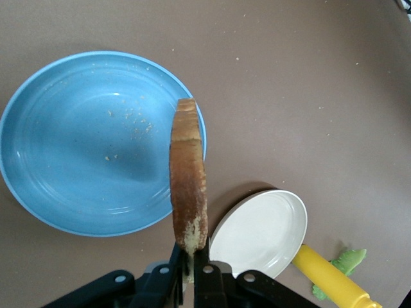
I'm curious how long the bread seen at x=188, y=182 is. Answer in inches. It's about 4.0 in long.
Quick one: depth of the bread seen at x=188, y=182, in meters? Somewhere near 0.116 m.
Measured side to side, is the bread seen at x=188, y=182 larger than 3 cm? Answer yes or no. No
